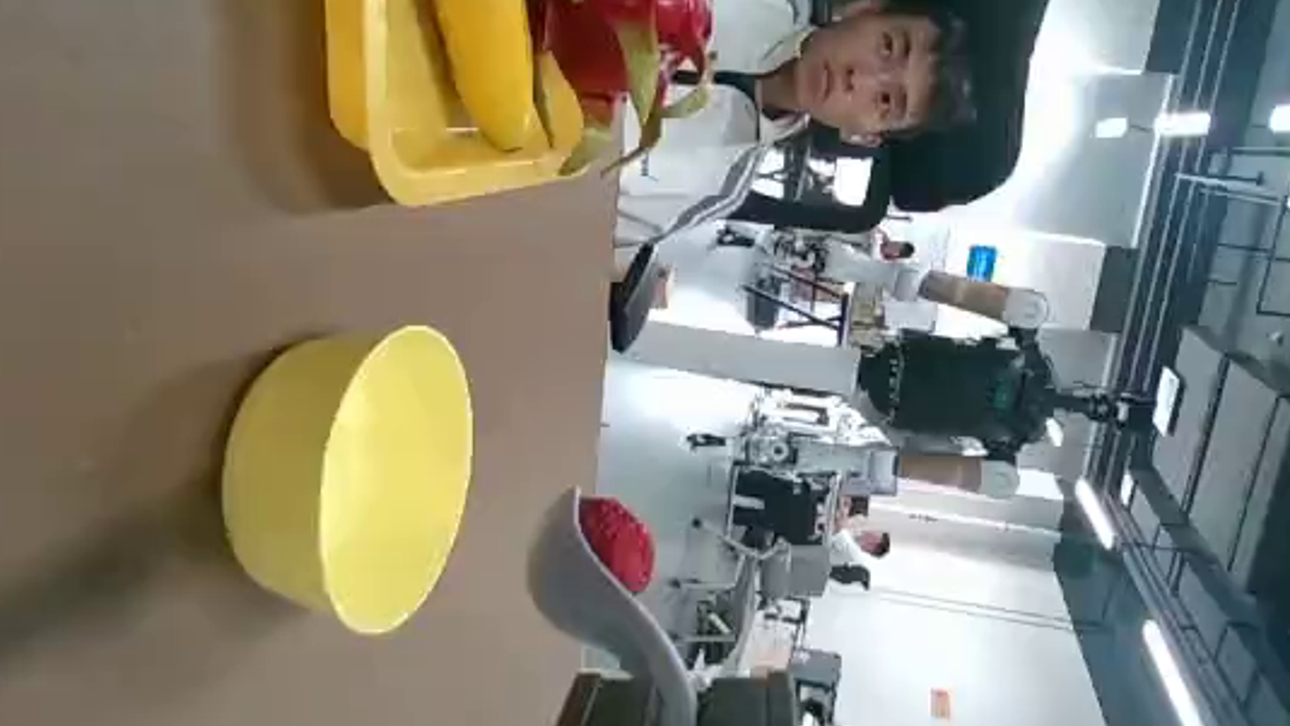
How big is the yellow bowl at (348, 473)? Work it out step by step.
Actual size ≈ 10.5 cm
Edge pixels: (347, 334), (347, 625)
Size in pixels = 625 − 334 = 291 px
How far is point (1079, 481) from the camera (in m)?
6.70
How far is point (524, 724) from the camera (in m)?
0.69
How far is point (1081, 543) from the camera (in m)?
6.70
